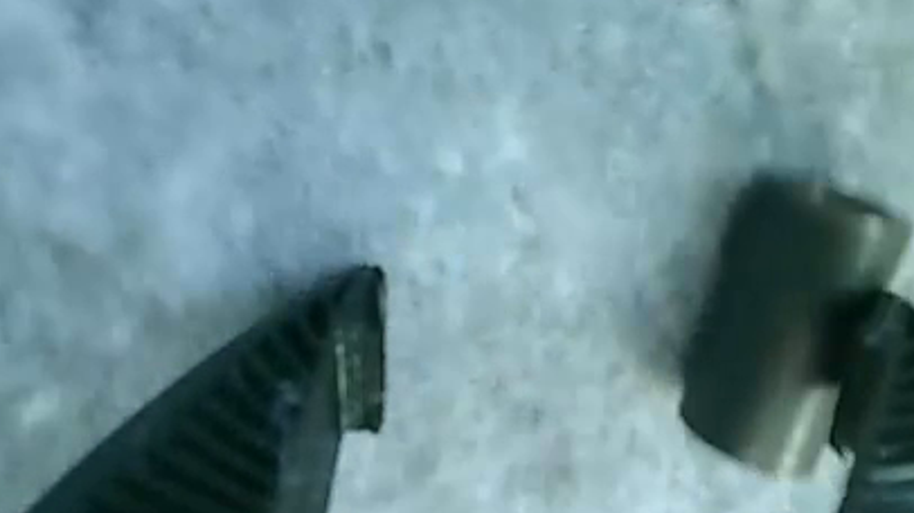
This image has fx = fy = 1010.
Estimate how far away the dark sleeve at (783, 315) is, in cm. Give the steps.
True size ~ 3.5 cm
Endpoints: (730, 455), (833, 186)
Apparent size = sqrt((833 - 730)**2 + (455 - 186)**2) = 288 px
Depth = focal length * true size / apparent size = 1010 * 3.5 / 288 = 12.3 cm
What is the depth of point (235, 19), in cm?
11.1
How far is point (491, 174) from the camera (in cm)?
12.2
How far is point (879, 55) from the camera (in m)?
0.128
